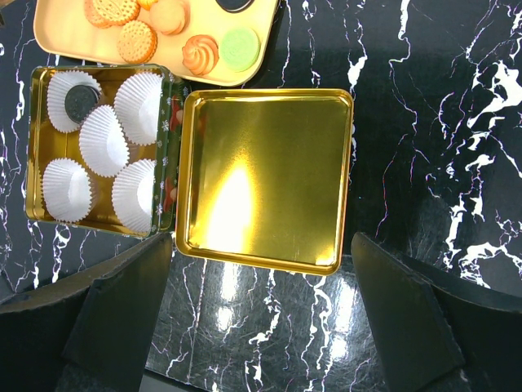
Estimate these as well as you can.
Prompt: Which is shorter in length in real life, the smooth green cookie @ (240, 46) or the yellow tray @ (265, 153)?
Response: The smooth green cookie

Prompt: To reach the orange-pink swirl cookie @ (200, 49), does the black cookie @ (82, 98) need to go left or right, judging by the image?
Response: Right

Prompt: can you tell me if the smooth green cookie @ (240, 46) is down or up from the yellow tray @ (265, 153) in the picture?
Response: Up

